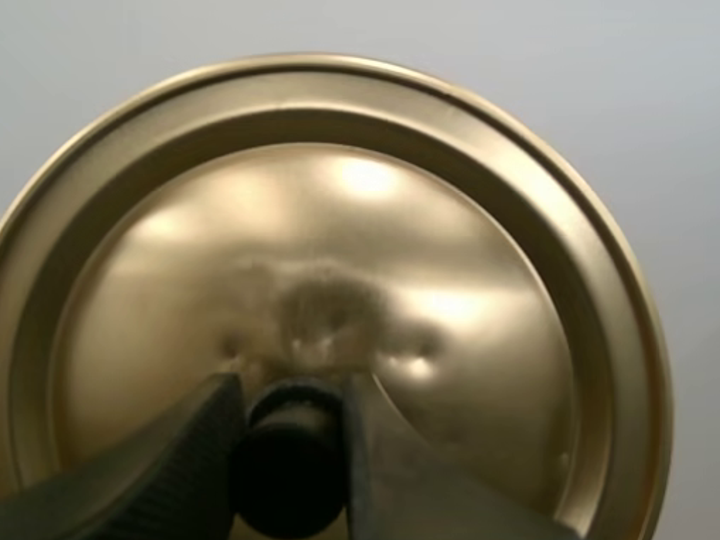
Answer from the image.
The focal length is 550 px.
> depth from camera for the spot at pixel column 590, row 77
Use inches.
18.9 inches
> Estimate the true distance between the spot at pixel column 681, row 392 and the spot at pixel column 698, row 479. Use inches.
3.8 inches
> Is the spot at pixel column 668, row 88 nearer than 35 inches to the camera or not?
Yes
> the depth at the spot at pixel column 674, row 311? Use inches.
20.1 inches
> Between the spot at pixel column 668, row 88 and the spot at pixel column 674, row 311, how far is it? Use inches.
8.0 inches
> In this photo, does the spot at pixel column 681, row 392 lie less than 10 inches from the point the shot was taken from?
No
